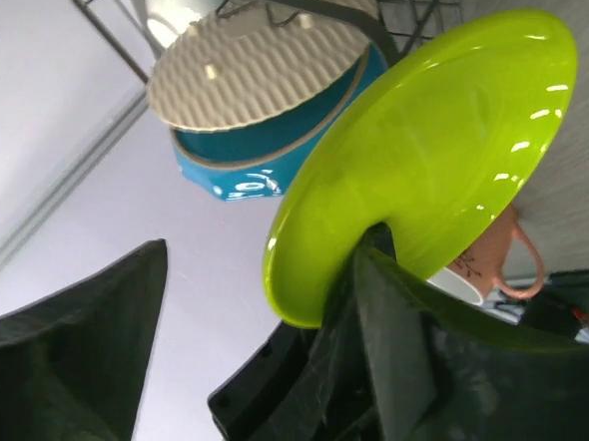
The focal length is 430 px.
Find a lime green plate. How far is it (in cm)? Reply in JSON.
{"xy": [424, 159], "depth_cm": 18.1}
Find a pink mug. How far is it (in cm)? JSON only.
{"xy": [468, 278], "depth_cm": 42.0}
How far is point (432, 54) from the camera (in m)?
0.13
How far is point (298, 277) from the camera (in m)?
0.17
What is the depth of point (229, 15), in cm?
31.9
